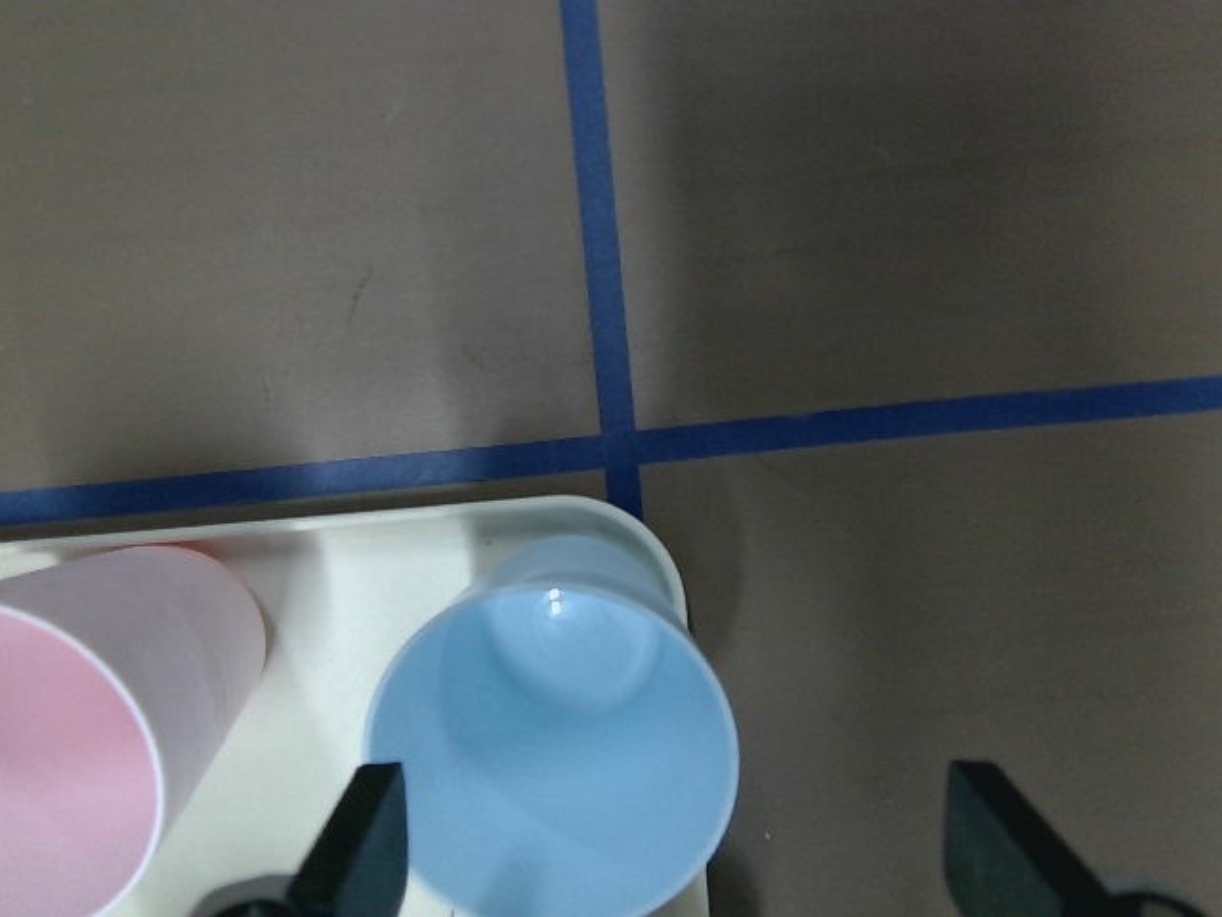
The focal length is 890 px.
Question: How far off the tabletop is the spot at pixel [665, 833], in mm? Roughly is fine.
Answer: 68 millimetres

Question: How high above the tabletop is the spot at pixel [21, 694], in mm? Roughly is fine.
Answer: 33 millimetres

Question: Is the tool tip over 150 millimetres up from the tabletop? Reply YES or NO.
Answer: NO

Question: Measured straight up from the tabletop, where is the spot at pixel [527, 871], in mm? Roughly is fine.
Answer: 67 millimetres

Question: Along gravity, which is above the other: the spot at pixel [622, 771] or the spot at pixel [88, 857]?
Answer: the spot at pixel [88, 857]

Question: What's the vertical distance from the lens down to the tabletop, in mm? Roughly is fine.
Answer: 255 millimetres

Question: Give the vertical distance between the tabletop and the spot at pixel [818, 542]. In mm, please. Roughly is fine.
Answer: 0 millimetres

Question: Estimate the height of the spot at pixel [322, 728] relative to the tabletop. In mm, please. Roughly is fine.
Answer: 0 millimetres

